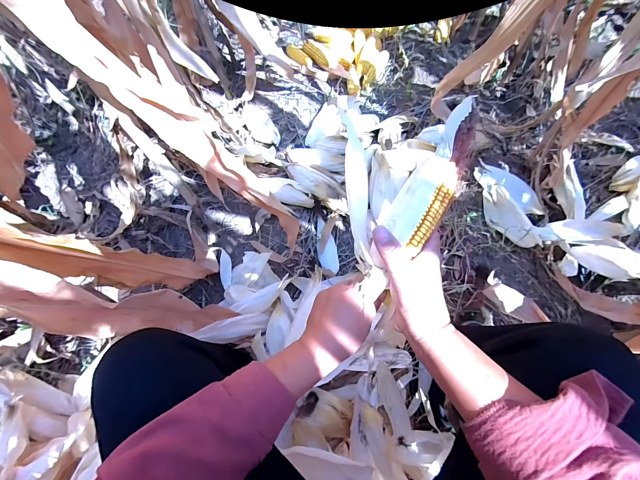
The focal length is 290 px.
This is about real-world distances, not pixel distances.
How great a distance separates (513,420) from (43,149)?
5.199 ft

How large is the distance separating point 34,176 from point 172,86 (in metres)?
0.96

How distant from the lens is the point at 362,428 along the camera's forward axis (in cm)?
55.2

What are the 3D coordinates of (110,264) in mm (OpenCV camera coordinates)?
(-373, 44, 513)

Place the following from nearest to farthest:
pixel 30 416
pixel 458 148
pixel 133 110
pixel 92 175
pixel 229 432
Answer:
pixel 229 432, pixel 458 148, pixel 133 110, pixel 30 416, pixel 92 175

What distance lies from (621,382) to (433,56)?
118.1 centimetres

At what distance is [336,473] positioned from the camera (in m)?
0.51

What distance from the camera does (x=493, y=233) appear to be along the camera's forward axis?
0.75m

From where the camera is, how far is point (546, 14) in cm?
78.4

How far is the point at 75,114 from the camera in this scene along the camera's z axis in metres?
1.09

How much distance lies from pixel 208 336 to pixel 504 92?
122.2cm

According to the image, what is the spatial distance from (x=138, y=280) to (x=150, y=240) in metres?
0.31

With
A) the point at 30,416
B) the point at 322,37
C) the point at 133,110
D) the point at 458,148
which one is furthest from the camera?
the point at 322,37

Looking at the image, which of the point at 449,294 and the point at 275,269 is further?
the point at 275,269

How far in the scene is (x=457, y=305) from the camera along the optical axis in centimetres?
68.4

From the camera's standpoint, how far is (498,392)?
0.25m

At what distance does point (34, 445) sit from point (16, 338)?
237 millimetres

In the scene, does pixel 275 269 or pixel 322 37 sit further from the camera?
pixel 322 37

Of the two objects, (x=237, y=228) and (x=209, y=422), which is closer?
(x=209, y=422)

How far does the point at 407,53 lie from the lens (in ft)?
3.62

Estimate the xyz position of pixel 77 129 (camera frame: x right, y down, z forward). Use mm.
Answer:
(-954, -433, 1133)

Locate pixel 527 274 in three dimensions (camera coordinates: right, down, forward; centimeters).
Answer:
(54.0, 8.9, 75.1)

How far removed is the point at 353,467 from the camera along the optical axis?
51.0 centimetres
